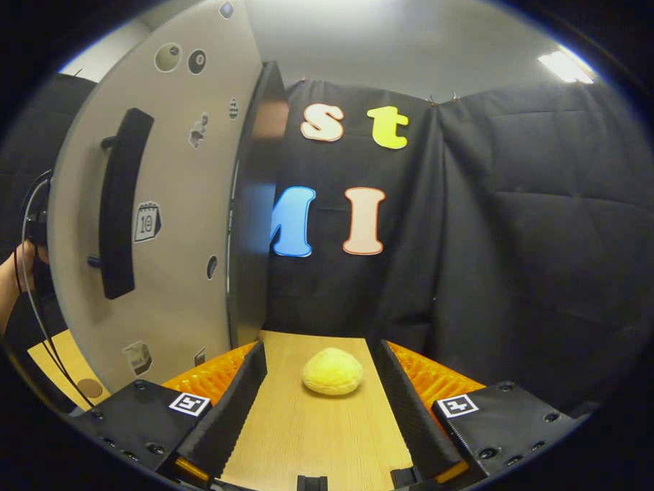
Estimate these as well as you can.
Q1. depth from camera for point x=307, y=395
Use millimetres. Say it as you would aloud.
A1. Four hundred eighty-two millimetres.

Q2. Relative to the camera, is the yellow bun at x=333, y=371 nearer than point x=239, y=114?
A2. No.

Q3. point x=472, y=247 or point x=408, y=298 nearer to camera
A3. Point x=472, y=247.

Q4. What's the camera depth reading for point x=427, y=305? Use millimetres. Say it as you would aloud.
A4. Eight hundred sixty-nine millimetres.

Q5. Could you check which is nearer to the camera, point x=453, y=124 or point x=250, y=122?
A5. Point x=250, y=122.

